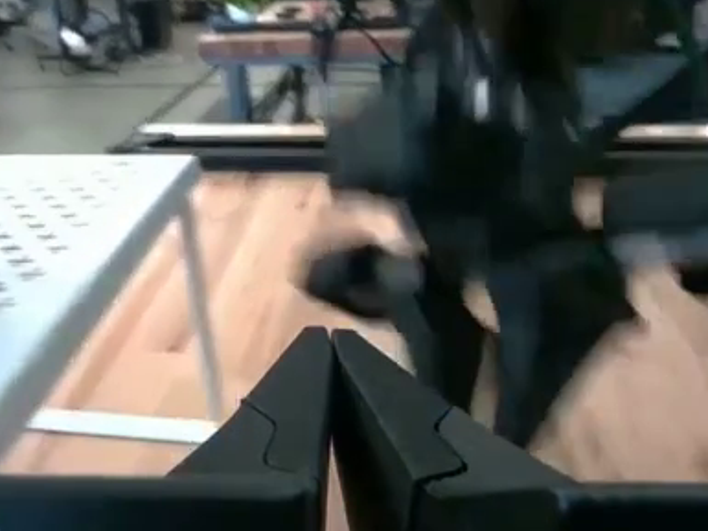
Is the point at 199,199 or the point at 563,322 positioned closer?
the point at 563,322

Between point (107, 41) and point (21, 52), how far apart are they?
2.325 feet

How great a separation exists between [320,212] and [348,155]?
1.213ft

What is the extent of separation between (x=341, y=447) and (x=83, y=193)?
17.1 cm

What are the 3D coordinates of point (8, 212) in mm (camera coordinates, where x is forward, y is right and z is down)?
(201, -125, -19)

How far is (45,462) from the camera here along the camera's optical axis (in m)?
0.286

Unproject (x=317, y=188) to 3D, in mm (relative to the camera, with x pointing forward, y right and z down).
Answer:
(634, -41, -82)

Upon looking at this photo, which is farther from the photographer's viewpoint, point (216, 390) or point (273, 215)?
point (273, 215)

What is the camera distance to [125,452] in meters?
0.293

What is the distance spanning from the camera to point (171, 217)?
0.223 metres

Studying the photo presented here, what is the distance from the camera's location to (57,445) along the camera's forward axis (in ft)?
0.972

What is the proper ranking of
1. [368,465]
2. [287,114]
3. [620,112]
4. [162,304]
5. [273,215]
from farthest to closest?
1. [287,114]
2. [620,112]
3. [273,215]
4. [162,304]
5. [368,465]

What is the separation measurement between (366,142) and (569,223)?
0.072 metres

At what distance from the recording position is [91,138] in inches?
131.13

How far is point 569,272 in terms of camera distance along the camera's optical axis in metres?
0.202

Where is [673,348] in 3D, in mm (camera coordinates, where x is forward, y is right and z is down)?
(387, 193, 50)

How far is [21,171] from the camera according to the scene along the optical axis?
9.25 inches

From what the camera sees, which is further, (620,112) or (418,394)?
(620,112)

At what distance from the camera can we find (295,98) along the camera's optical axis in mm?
2842

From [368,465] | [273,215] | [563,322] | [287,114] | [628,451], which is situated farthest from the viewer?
[287,114]

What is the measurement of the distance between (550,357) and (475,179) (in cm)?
6.5

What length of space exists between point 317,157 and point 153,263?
0.275 meters

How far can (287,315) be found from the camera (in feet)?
1.401
